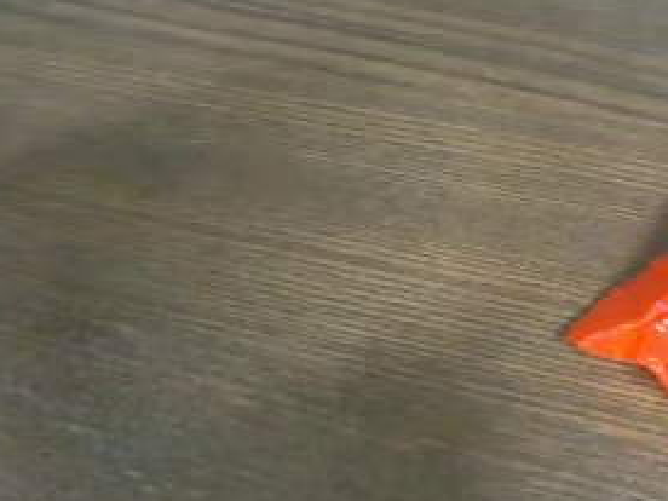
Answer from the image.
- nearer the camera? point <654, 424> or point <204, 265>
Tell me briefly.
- Of point <654, 424> and point <204, 265>, the camera is closer to point <654, 424>.
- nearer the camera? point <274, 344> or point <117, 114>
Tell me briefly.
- Of point <274, 344> and point <117, 114>, the camera is closer to point <274, 344>.
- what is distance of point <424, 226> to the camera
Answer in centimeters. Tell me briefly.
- The distance from the camera to point <424, 226> is 22.4 cm.
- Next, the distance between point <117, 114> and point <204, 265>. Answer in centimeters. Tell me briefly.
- The actual distance between point <117, 114> and point <204, 265> is close to 6.7 cm.
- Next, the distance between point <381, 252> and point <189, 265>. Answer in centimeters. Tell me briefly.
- Taking depth into account, point <381, 252> and point <189, 265> are 5.4 cm apart.
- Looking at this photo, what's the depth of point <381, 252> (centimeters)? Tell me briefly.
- Point <381, 252> appears at a camera distance of 22.1 cm.
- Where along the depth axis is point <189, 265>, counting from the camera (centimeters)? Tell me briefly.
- The estimated depth of point <189, 265> from the camera is 22.8 cm.
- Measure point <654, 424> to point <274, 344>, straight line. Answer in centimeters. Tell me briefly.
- The estimated distance from point <274, 344> to point <654, 424> is 9.9 cm.
